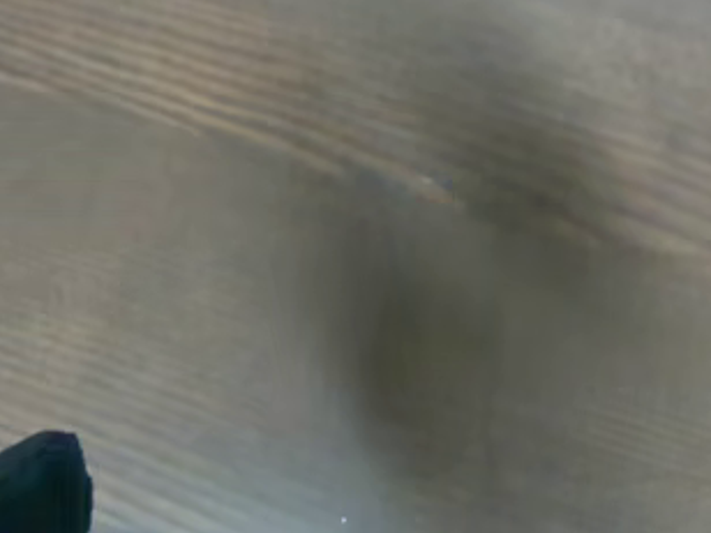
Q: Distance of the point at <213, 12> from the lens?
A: 16.4 inches
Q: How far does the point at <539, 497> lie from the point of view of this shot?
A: 12.8 inches
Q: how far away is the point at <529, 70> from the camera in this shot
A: 15.7 inches
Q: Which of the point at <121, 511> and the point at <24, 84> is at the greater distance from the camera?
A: the point at <24, 84>
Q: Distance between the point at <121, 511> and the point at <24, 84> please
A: 8.8 inches
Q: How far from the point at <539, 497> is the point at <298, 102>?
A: 8.9 inches
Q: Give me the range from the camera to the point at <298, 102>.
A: 15.5 inches
